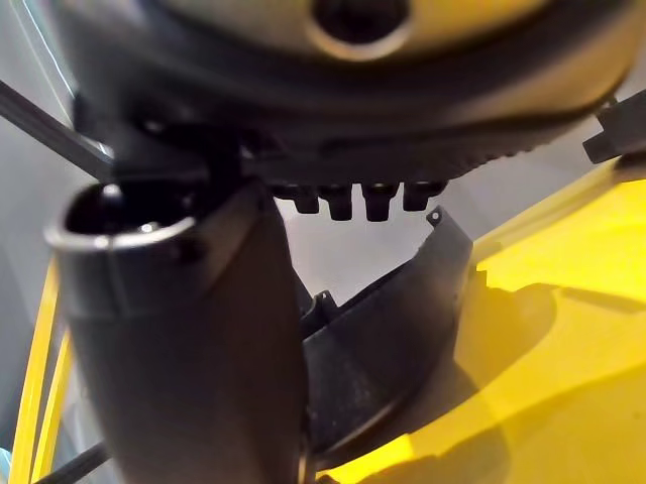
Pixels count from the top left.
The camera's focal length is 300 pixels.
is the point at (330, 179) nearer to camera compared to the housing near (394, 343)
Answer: Yes.
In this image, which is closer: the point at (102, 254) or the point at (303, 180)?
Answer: That's the point at (102, 254).
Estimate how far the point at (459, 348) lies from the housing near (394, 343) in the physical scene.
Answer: They're about 0.036 meters apart.
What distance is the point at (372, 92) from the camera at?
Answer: It's 0.051 meters away.
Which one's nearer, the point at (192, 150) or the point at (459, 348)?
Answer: The point at (192, 150) is nearer the lens.
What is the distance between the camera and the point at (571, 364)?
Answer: Roughly 0.108 meters from the viewpoint.
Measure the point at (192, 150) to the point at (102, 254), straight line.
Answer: ~0.024 meters
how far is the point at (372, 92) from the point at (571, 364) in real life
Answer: Straight line: 0.118 meters.
